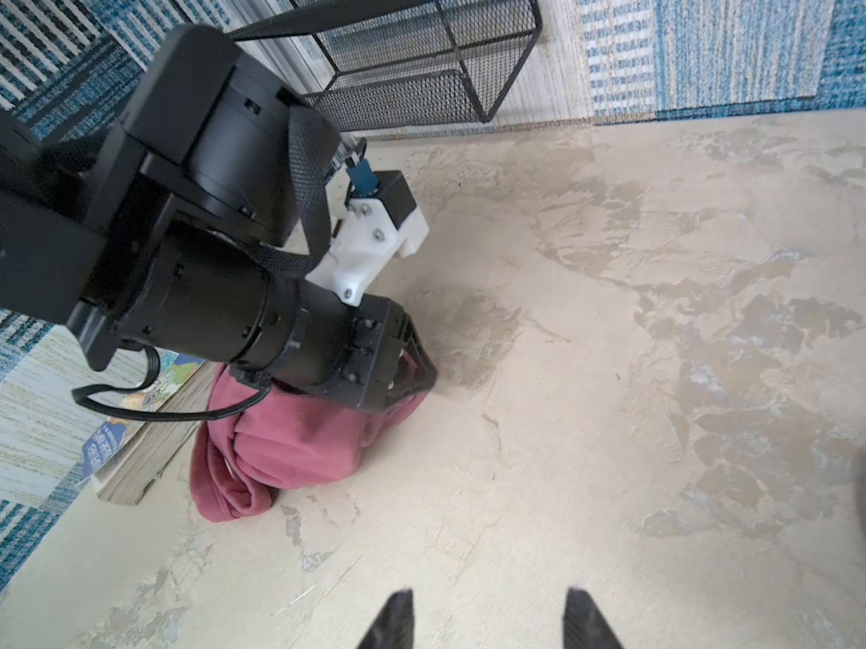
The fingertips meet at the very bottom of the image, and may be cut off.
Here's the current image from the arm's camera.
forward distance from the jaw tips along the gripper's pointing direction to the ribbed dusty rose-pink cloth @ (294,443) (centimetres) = 19.0
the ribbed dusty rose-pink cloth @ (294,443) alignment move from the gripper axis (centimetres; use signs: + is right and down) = -13.4, 8.8
